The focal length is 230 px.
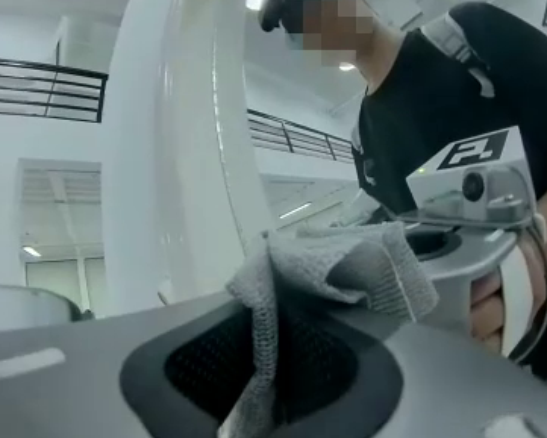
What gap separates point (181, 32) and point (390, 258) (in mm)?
209

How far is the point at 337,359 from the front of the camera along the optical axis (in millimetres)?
71

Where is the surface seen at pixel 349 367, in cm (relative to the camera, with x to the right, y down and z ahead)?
(2.3, 4.6, 6.4)

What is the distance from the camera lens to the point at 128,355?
2.12 inches

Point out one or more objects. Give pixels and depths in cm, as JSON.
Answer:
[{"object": "cloth", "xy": [344, 264], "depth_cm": 9.6}]

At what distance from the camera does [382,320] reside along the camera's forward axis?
78 millimetres

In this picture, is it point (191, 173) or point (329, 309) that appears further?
point (191, 173)

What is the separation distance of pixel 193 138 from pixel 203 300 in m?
0.105

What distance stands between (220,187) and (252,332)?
88 mm

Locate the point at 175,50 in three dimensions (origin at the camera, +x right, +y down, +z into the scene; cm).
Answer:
(-7.8, -12.8, 13.9)

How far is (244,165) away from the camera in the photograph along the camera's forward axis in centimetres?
15.6

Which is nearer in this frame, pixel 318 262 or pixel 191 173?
pixel 318 262

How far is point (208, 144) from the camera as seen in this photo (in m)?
0.145

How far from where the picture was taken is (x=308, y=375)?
0.088 m

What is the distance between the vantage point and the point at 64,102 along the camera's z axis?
1707 millimetres

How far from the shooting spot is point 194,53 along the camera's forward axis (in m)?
0.141

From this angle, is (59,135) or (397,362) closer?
(397,362)

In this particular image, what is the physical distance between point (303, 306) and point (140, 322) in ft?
0.201
